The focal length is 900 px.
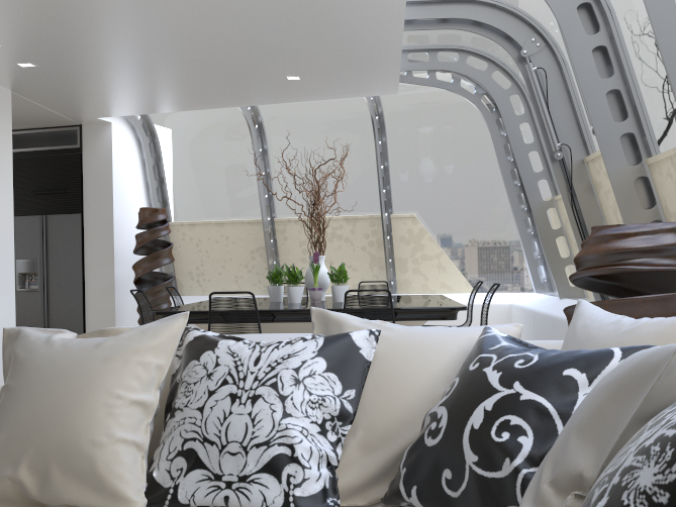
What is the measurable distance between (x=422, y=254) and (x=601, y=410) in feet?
31.5

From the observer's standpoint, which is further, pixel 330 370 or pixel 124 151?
pixel 124 151

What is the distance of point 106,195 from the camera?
10.9 metres

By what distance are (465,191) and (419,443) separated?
8922mm

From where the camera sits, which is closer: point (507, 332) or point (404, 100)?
point (507, 332)

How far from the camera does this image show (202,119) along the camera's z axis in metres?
11.4

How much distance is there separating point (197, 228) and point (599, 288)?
850 centimetres

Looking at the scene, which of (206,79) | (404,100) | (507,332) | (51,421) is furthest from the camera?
(404,100)

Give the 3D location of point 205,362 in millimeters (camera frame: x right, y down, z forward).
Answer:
(-345, 283, 2326)

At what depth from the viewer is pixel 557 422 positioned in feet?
6.17

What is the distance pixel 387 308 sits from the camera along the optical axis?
6.88 meters

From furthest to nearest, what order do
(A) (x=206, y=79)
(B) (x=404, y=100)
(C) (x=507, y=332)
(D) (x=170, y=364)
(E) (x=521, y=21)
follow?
(B) (x=404, y=100), (A) (x=206, y=79), (E) (x=521, y=21), (C) (x=507, y=332), (D) (x=170, y=364)

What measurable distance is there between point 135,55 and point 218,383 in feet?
19.2

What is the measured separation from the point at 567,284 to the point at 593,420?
7546 mm

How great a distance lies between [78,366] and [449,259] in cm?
901

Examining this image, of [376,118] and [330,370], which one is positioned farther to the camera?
[376,118]

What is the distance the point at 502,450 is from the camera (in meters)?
1.88

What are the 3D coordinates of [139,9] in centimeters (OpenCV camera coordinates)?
(-138, -170, 626)

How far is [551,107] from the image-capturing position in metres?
7.31

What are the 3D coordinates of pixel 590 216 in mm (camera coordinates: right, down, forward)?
(2039, -297, 7284)

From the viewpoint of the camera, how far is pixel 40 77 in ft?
27.4

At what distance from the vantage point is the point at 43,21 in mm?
6501

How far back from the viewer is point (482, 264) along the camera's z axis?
36.2 feet
